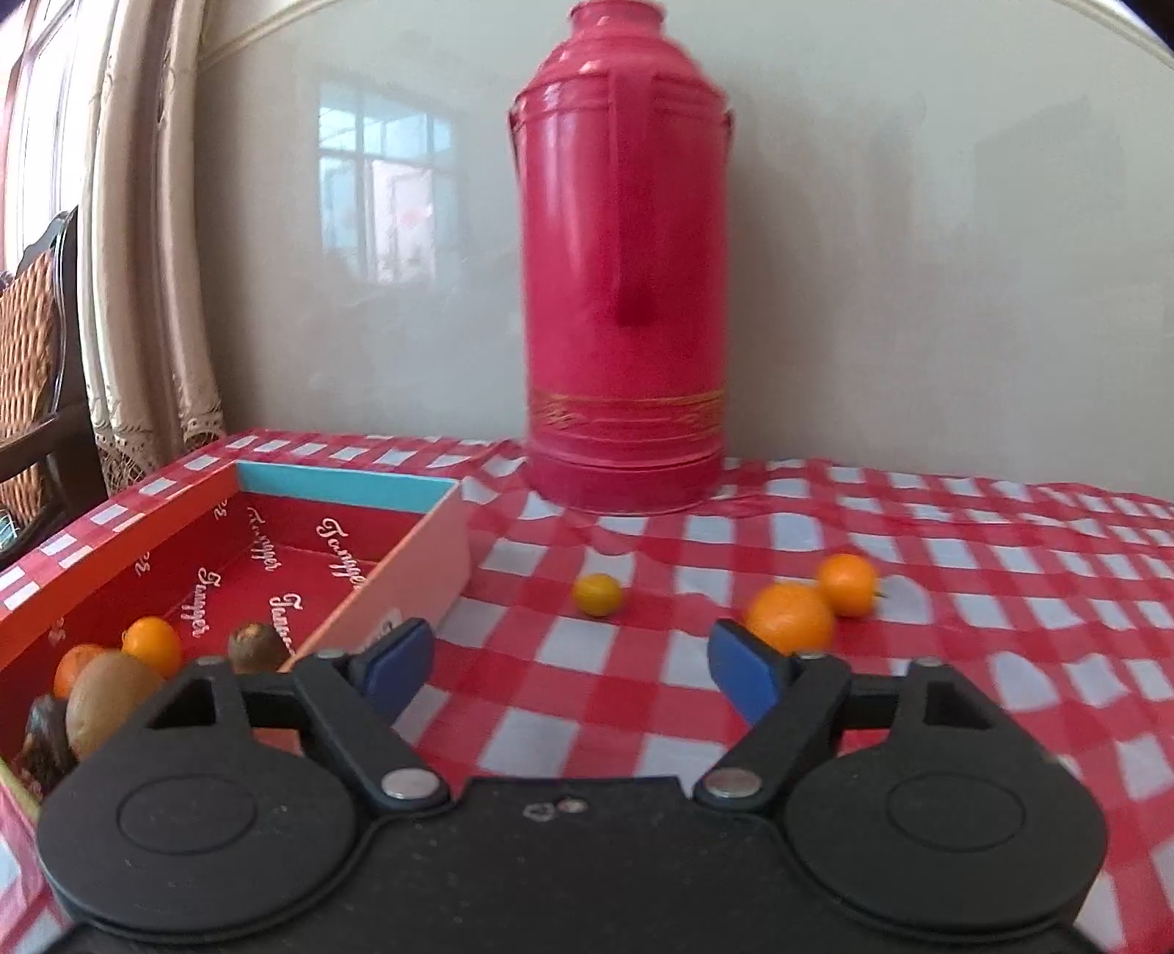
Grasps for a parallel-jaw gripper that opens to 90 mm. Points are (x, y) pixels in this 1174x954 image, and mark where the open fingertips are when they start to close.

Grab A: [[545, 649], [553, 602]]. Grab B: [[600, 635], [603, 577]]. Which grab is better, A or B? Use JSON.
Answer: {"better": "B", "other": "misses"}

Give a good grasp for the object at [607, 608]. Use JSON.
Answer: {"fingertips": [[555, 620], [633, 586]]}

